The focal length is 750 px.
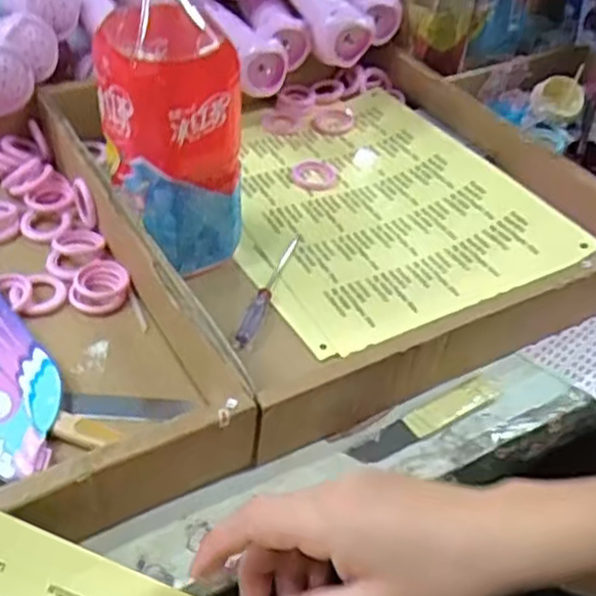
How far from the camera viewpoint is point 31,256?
21.13 inches

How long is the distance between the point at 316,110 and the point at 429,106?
0.347ft

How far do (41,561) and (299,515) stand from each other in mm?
120

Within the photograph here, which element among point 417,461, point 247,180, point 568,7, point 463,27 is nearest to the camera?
point 417,461

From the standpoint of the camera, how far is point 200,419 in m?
0.380

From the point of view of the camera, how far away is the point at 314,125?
0.694 meters

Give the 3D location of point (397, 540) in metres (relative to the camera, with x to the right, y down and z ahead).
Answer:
(0.041, 0.101, 0.314)

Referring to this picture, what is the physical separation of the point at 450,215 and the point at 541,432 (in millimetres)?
194

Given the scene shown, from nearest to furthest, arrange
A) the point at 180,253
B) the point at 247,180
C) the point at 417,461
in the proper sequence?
the point at 417,461, the point at 180,253, the point at 247,180

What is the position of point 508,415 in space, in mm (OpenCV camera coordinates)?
(132, 74, 478)

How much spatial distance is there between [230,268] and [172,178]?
10.1 cm

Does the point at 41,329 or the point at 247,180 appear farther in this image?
the point at 247,180

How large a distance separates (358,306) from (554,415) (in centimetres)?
14.5

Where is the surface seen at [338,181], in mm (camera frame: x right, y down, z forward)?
(34, -99, 639)

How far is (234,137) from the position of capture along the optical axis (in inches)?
18.87

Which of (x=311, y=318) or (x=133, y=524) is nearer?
(x=133, y=524)

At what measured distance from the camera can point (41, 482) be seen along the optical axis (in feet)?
1.130

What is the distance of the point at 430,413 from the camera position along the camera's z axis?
46.9cm

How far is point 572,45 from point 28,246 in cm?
61.0

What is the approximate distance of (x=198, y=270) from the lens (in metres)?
0.523

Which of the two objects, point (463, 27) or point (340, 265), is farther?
point (463, 27)

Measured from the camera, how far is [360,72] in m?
0.737

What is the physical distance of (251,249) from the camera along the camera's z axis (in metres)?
0.560
